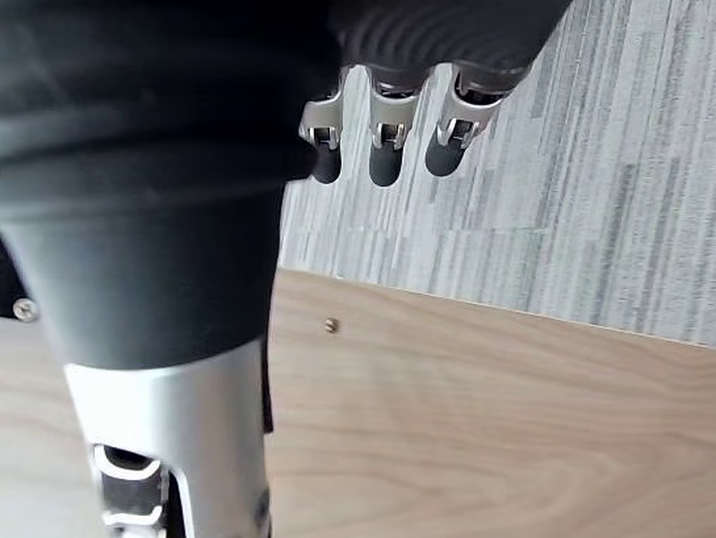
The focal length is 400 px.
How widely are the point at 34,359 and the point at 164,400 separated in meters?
0.18

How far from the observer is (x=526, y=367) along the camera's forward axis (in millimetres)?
351

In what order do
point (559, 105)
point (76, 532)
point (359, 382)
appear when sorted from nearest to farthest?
point (76, 532) → point (359, 382) → point (559, 105)

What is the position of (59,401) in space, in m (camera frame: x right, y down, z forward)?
(-0.151, 0.067, 0.187)

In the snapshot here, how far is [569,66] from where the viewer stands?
871 mm

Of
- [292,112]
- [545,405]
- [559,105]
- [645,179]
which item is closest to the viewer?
[292,112]

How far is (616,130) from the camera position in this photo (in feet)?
2.52

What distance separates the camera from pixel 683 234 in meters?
0.66

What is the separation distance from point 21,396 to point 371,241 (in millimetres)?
1226

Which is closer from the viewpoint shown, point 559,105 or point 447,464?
point 447,464

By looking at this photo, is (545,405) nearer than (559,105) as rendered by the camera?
Yes

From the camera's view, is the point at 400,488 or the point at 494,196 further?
the point at 494,196

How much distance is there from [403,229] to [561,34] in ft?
1.95

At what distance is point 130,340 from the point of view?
0.05m

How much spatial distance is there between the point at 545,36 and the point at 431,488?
293 mm

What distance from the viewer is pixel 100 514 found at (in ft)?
0.62

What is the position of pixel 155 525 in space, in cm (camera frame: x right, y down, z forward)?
(-3.3, 4.2, 6.1)

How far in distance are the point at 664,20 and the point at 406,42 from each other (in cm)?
92.7

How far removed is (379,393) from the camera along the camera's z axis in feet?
0.92

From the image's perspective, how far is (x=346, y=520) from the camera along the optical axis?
0.840 ft

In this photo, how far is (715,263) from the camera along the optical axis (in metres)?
0.61

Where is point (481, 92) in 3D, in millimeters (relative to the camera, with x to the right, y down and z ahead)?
(38, -56, 130)

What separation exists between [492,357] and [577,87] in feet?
2.47
